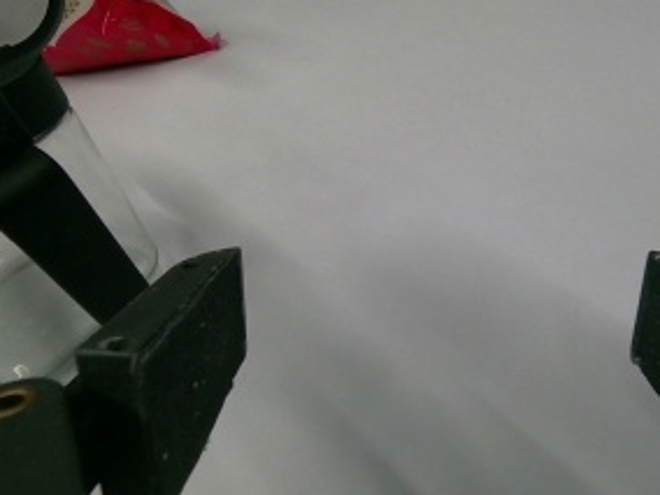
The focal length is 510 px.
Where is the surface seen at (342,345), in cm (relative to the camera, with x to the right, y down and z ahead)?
(0.4, 3.0, 15.7)

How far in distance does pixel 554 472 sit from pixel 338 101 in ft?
0.666

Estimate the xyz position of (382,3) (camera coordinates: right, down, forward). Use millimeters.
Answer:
(38, -174, 353)

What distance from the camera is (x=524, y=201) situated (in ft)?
0.611

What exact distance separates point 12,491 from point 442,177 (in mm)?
180

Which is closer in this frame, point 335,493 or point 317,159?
point 335,493

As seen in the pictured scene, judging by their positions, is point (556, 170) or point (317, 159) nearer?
point (556, 170)

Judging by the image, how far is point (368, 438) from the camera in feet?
0.443

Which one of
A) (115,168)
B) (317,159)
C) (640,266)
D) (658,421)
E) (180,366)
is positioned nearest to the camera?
(180,366)

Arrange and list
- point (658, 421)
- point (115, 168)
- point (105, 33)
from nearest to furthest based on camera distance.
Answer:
1. point (658, 421)
2. point (115, 168)
3. point (105, 33)

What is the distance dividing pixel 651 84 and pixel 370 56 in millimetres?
152

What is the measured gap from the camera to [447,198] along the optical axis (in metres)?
0.195

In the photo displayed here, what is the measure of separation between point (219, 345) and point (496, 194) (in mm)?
140

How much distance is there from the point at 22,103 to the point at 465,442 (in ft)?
0.467

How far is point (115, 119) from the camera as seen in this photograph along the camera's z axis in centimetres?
29.2

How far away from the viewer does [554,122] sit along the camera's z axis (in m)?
0.217

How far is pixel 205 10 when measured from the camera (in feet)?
1.312

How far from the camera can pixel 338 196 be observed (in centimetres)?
20.8

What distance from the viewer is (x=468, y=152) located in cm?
21.3

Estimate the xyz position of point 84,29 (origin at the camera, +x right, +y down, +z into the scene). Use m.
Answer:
(-0.146, -0.131, 0.318)

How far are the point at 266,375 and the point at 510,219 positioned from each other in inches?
3.99

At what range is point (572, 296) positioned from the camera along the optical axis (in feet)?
0.499

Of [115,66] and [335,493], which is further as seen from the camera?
[115,66]
